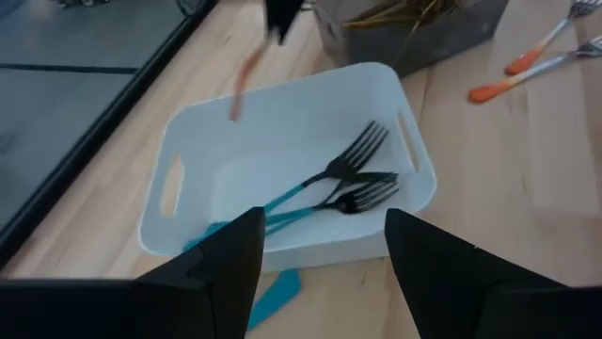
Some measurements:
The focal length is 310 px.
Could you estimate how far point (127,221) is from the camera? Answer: The camera is 0.316 m from point (127,221).
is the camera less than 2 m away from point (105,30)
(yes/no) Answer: no
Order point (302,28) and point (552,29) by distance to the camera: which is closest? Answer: Should be point (552,29).
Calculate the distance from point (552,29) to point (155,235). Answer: They're about 0.441 m apart.
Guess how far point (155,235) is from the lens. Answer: I'd say 0.212 m.
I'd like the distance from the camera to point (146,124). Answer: About 0.404 m from the camera.
